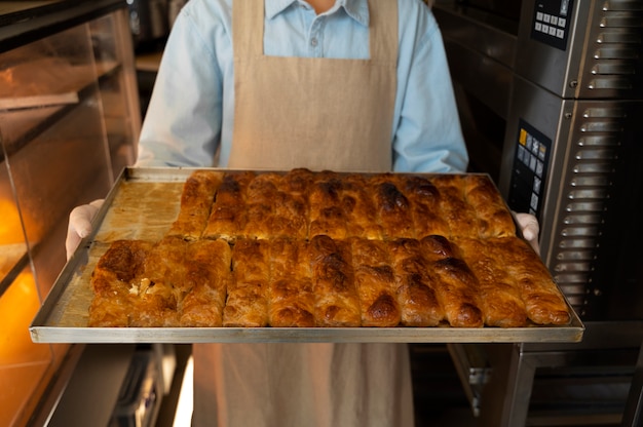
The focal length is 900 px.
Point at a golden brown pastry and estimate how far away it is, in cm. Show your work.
Position in the image: (453, 283)
Edges: (432, 236), (473, 326)
Size in the image = √((473 − 432)² + (326 − 236)²) = 99 px
Physical size ≈ 12.1 cm
Depth = focal length × physical size ÷ size in the image = 900 × 12.1 ÷ 99 = 110.0 cm
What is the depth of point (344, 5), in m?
1.333
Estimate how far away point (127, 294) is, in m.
1.064
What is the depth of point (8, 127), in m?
1.383
